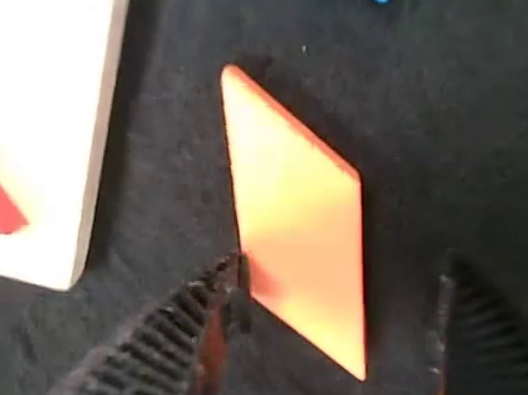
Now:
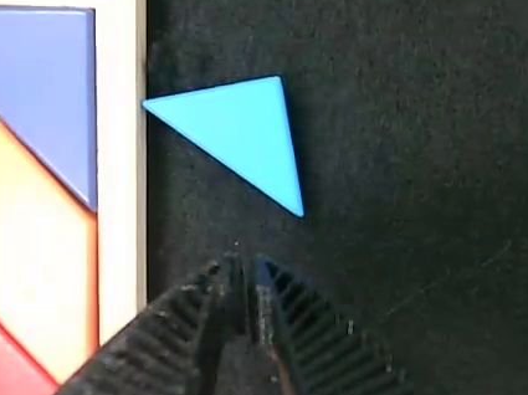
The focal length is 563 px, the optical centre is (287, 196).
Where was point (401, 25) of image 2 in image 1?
out of view
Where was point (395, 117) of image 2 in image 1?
out of view
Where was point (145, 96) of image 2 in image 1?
out of view
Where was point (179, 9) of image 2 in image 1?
out of view
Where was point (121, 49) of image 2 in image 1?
out of view
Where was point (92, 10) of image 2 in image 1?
out of view
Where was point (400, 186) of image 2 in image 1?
out of view
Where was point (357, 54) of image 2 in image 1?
out of view
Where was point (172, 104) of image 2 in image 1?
out of view
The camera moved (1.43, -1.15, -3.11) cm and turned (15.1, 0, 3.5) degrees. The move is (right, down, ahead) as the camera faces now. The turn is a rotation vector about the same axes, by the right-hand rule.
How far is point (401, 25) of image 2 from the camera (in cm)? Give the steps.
Match in image 1: out of view, so can't triangulate
Depth ≈ 14.0 cm
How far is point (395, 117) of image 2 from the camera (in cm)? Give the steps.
Match in image 1: out of view, so can't triangulate
Depth ≈ 14.2 cm
